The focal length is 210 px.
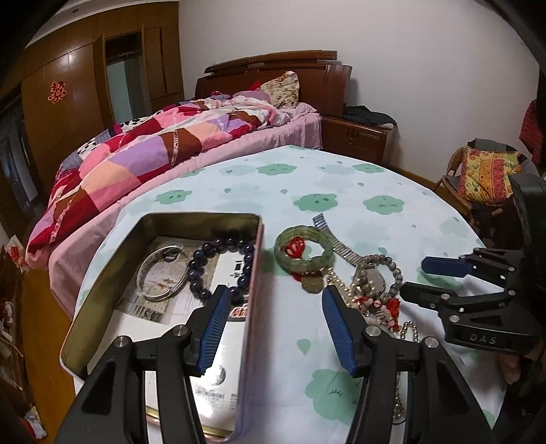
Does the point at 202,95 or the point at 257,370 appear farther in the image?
the point at 202,95

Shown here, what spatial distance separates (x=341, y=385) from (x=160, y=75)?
3652mm

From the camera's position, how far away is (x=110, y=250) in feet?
0.74

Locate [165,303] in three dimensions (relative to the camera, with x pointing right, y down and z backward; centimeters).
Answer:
(-10.6, 6.6, -17.5)

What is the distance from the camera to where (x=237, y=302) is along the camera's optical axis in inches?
7.12

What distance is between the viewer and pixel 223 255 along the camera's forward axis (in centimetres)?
22.6

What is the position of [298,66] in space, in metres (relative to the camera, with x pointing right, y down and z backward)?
(0.202, -1.479, -1.391)

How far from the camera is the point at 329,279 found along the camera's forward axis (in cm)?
19.8

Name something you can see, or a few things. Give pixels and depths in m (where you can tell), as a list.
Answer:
- open pink tin (102,294): 0.143 m
- wooden nightstand (358,137): 1.320 m
- green jade bracelet (304,249)
- silver bangle (160,273)
- patchwork quilt (154,150): 0.721 m
- dark blue bead bracelet (222,266)

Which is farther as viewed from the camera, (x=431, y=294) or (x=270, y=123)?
(x=270, y=123)

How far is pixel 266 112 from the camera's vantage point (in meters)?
1.17

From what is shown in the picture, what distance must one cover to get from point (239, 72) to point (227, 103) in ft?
2.91

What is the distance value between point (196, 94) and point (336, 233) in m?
2.92

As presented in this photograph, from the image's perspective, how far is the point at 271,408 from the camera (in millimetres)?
112

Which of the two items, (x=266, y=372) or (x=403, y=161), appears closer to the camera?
(x=266, y=372)

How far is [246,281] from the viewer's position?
0.626 feet

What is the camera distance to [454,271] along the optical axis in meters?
0.15

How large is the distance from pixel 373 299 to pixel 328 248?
7.0cm
